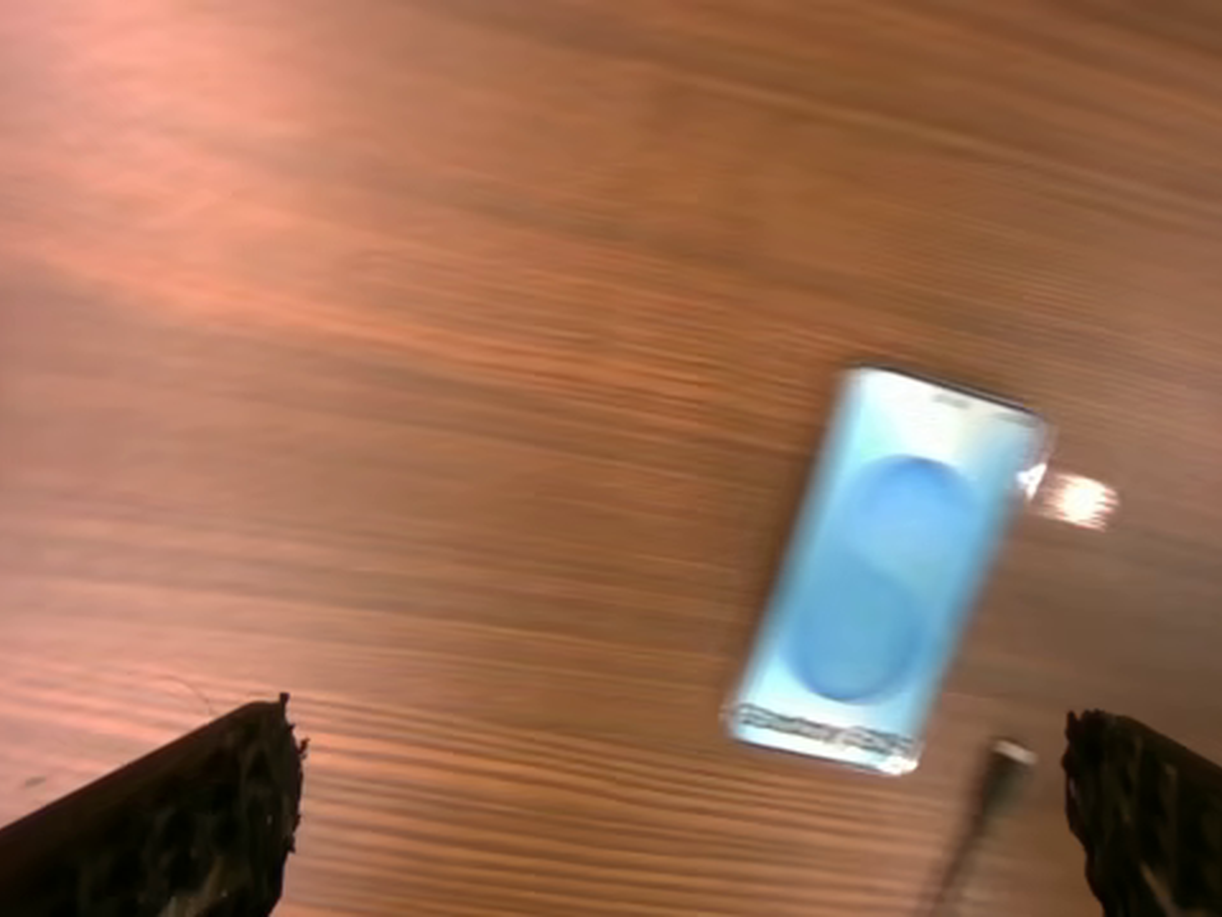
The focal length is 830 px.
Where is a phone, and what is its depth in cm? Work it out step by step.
Position in the image: (933, 462)
Edge pixels: (824, 758), (955, 388)
Size in the image = √((955 − 824)² + (758 − 388)²) = 393 px
True size ≈ 14.9 cm
Distance = focal length × true size / size in the image = 830 × 14.9 / 393 = 31.5 cm
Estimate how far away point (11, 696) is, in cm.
26.8
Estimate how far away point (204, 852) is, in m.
0.08
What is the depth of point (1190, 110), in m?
0.28
